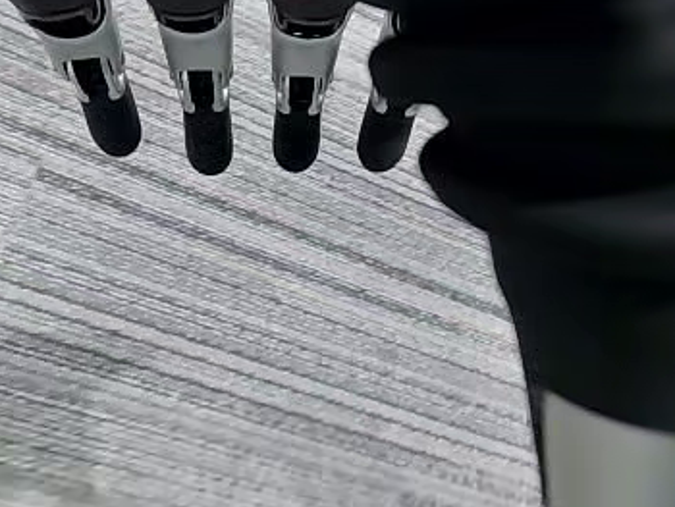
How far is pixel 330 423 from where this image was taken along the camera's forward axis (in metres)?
0.38

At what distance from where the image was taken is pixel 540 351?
7.3 cm

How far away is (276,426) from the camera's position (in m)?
0.36

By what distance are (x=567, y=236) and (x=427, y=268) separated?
1.398ft

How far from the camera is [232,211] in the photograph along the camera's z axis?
41.9 centimetres

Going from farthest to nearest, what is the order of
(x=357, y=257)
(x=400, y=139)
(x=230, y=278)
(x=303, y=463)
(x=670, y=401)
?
1. (x=357, y=257)
2. (x=230, y=278)
3. (x=303, y=463)
4. (x=400, y=139)
5. (x=670, y=401)

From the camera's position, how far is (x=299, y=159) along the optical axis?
0.19 metres

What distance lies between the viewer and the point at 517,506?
42.3cm

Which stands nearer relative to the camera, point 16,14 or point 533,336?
point 533,336

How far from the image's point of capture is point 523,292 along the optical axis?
0.233 feet

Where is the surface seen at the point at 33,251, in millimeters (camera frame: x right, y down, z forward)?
(-178, -2, 334)

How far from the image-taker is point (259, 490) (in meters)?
0.34

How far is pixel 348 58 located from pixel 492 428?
13.27 inches

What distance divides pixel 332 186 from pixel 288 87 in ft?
1.03

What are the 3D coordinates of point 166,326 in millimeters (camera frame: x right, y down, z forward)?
(-104, 45, 354)

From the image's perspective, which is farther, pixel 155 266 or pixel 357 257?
pixel 357 257

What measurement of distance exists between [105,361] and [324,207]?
20.8cm

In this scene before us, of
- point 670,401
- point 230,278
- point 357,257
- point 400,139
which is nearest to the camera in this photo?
point 670,401

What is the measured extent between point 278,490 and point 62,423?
0.423ft

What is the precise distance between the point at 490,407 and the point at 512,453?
3.4 cm

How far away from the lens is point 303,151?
18.8 cm

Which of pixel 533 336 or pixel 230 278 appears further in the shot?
pixel 230 278

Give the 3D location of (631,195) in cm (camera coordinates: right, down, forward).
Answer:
(2.6, -0.5, 6.0)
